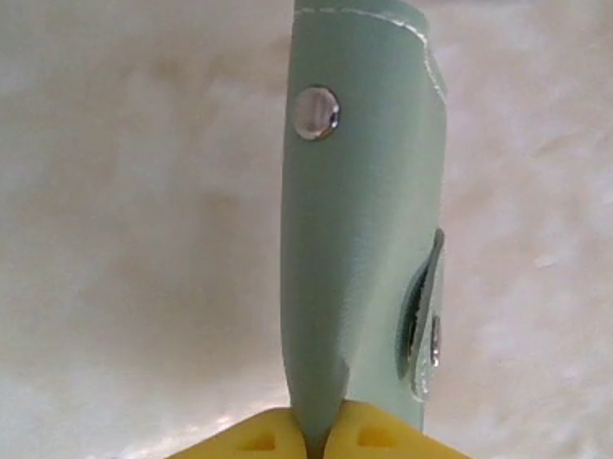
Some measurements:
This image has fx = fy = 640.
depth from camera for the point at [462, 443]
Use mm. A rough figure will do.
239 millimetres.
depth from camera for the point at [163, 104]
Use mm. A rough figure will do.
162 millimetres.
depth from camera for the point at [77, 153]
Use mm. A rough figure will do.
151 millimetres.
